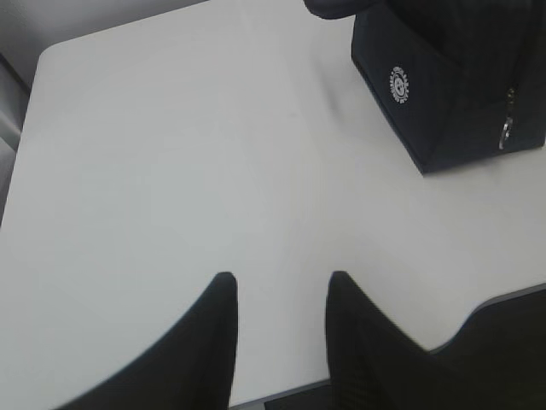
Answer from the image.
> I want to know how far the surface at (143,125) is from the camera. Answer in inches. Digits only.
21.2
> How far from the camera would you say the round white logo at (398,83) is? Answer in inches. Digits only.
16.6
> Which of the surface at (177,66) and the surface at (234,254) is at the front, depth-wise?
surface at (234,254)
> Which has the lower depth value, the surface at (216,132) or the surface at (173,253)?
surface at (173,253)
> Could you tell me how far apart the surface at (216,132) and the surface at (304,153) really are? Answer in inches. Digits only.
4.5
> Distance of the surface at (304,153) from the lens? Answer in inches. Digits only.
18.2
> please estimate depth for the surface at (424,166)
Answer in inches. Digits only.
16.2
